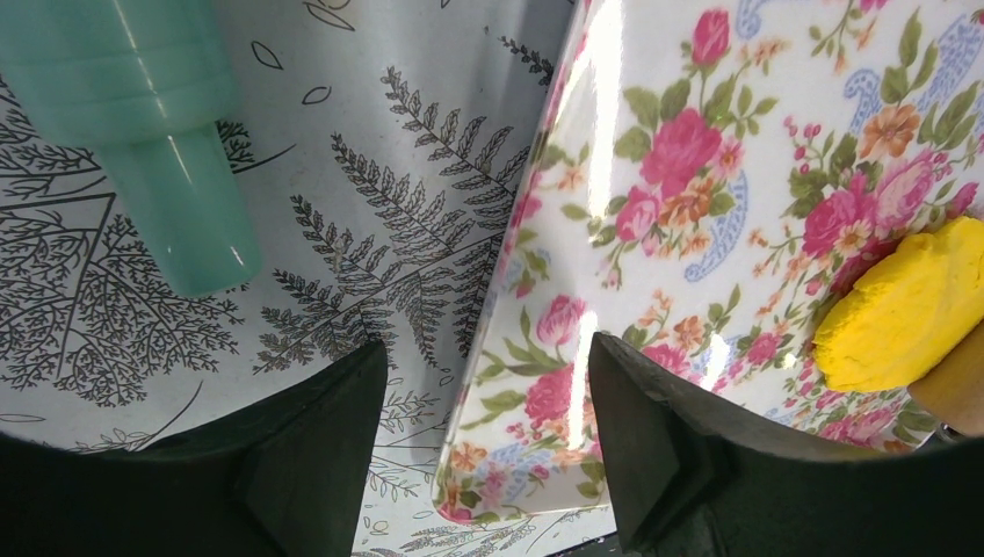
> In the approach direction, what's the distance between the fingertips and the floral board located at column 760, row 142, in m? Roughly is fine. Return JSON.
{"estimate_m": 0.05}
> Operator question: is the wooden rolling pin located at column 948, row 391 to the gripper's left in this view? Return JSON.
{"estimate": false}
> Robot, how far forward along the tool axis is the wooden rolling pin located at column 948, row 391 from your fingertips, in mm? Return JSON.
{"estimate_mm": 31}
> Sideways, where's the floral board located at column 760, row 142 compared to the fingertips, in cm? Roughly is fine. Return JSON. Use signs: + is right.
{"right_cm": 9}
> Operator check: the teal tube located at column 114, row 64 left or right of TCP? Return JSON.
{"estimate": "left"}
